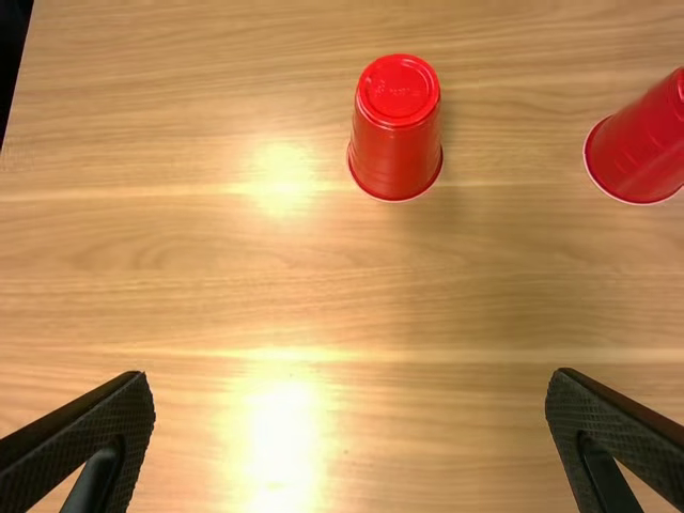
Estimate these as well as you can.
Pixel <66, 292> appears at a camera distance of 41.3 centimeters.
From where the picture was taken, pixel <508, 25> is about 43.9 centimeters away.
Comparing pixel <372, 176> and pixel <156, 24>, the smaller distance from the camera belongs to pixel <372, 176>.
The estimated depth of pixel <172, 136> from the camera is 44.1 centimeters.
